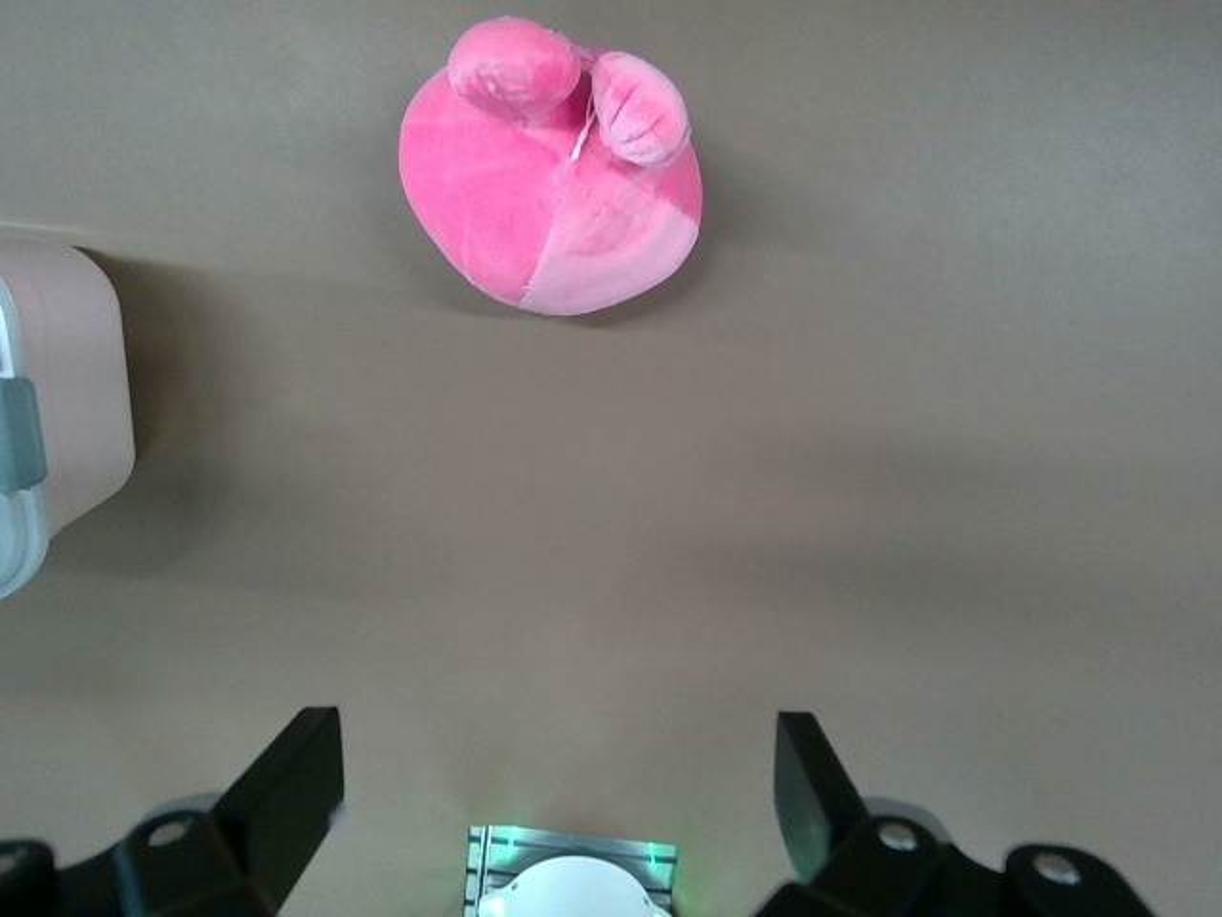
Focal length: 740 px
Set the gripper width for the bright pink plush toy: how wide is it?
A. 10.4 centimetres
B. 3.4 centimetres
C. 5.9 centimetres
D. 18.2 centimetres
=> D.
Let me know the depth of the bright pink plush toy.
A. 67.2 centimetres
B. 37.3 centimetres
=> B.
